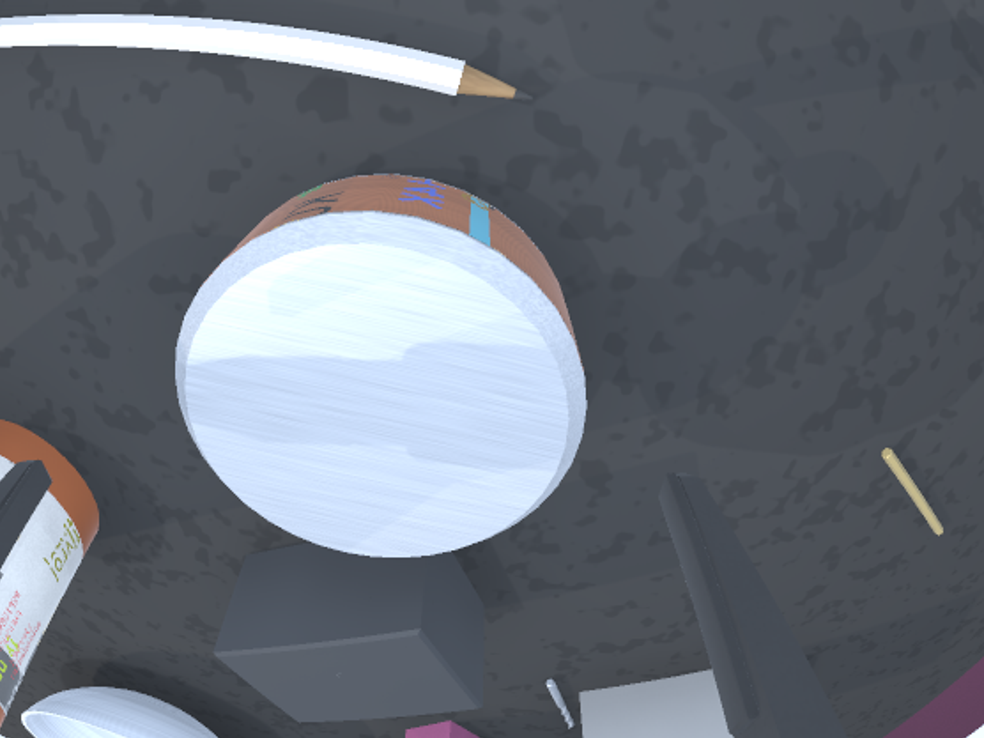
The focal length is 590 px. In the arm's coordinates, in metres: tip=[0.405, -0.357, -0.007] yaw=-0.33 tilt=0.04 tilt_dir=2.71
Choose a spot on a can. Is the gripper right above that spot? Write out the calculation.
Can: at (384, 369)
Going straight down, the gripper lands at: (350, 396)
Offset right in the image: about 0.007 m
Offset up in the image: about 0.007 m
Image right, in the arm's axes = (cos(yaw), sin(yaw)) = (cos(-0.33), sin(-0.33)) = (0.946, -0.324)
Image up, in the arm's axes = (-sin(yaw), cos(yaw)) = (0.324, 0.946)
Move = offset right * image right + offset up * image up = 0.007 * (0.946, -0.324) + 0.007 * (0.324, 0.946) = (0.009, 0.004) m
New position = tip + move = (0.405, -0.357) + (0.009, 0.004) = (0.414, -0.353) m
Length of the move = sqrt(0.009^2 + 0.004^2) = 0.010 m
Lined up (within 0.02 m)? 0.010 < 0.02, so yes
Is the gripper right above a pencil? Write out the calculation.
Pencil: at (229, 43)
Going straight down, the gripper lands at: (350, 396)
Offset right in the image: about -0.026 m
Offset up in the image: about 0.065 m
Image right, in the arm's axes = (cos(yaw), sin(yaw)) = (cos(-0.33), sin(-0.33)) = (0.946, -0.324)
Image up, in the arm's axes = (-sin(yaw), cos(yaw)) = (0.324, 0.946)
Move = offset right * image right + offset up * image up = -0.026 * (0.946, -0.324) + 0.065 * (0.324, 0.946) = (-0.004, 0.070) m
New position = tip + move = (0.405, -0.357) + (-0.004, 0.070) = (0.401, -0.287) m
Length of the move = sqrt((-0.004)^2 + 0.070^2) = 0.070 m
Lined up (within 0.02 m)? 0.070 >= 0.02, so no
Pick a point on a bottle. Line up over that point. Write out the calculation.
Bottle: at (13, 591)
Going straight down, the gripper lands at: (350, 396)
Offset right in the image: about -0.112 m
Offset up in the image: about -0.063 m
Image right, in the arm's axes = (cos(yaw), sin(yaw)) = (cos(-0.33), sin(-0.33)) = (0.946, -0.324)
Image up, in the arm's axes = (-sin(yaw), cos(yaw)) = (0.324, 0.946)
Move = offset right * image right + offset up * image up = -0.112 * (0.946, -0.324) + (-0.063) * (0.324, 0.946) = (-0.126, -0.023) m
New position = tip + move = (0.405, -0.357) + (-0.126, -0.023) = (0.279, -0.380) m
Length of the move = sqrt((-0.126)^2 + (-0.023)^2) = 0.128 m
Lined up before the move (within 0.02 m)? 0.128 >= 0.02, so no
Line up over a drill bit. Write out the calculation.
Drill bit: at (560, 701)
Going straight down, the gripper lands at: (350, 396)
Offset right in the image: about 0.070 m
Offset up in the image: about -0.191 m
Image right, in the arm's axes = (cos(yaw), sin(yaw)) = (cos(-0.33), sin(-0.33)) = (0.946, -0.324)
Image up, in the arm's axes = (-sin(yaw), cos(yaw)) = (0.324, 0.946)
Move = offset right * image right + offset up * image up = 0.070 * (0.946, -0.324) + (-0.191) * (0.324, 0.946) = (0.004, -0.203) m
New position = tip + move = (0.405, -0.357) + (0.004, -0.203) = (0.409, -0.560) m
Length of the move = sqrt(0.004^2 + (-0.203)^2) = 0.203 m
Lined up before the move (within 0.02 m)? 0.203 >= 0.02, so no
